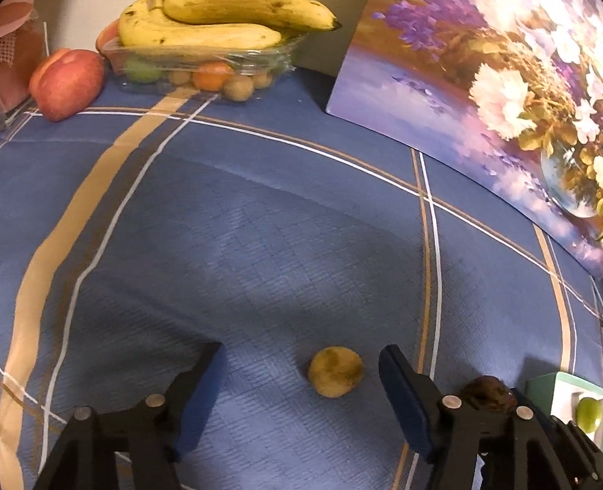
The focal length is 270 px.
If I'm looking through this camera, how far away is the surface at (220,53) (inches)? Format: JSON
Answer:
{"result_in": 6.8}
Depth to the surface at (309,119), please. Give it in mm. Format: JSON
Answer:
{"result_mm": 217}
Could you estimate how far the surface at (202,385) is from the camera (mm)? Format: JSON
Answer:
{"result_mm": 79}
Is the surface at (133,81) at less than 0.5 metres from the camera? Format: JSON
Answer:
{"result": true}
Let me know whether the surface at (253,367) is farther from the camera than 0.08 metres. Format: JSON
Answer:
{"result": true}
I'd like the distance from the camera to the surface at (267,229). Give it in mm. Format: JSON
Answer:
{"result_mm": 153}
